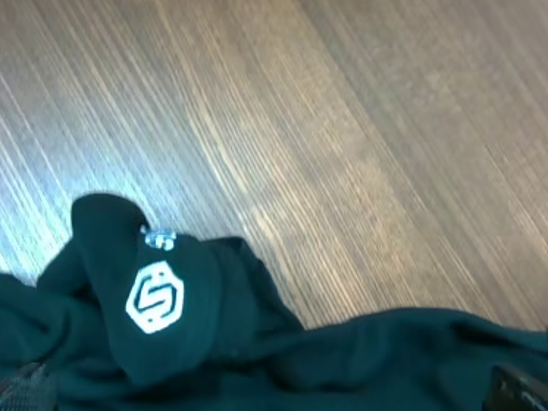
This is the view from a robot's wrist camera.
Estimate how far from the lens pixel (323, 247) is. -> Around 27.4 cm.
Has pixel (360, 187) got more than 10 cm of space between it and the camera? -> Yep.
What distance separates pixel (154, 65) from the camera? -> 27.4 cm.
how about pixel (334, 383), is it farther than 36 cm from the camera -> Nope.
